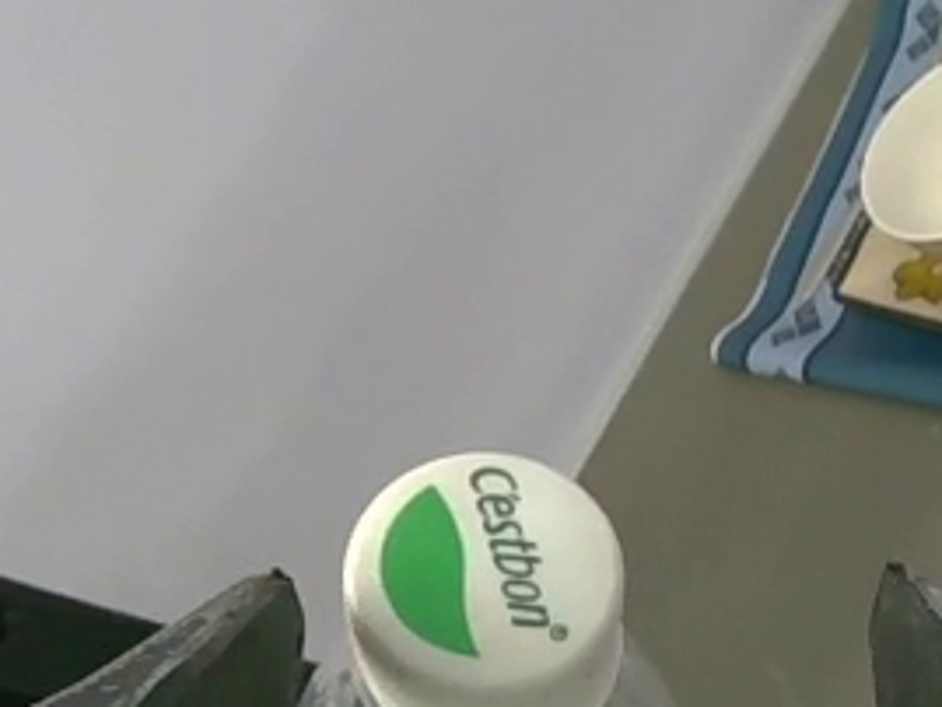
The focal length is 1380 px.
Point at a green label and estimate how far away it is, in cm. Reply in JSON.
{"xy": [421, 558], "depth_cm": 16.3}
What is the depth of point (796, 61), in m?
0.95
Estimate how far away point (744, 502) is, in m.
0.79
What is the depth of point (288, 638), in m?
0.14
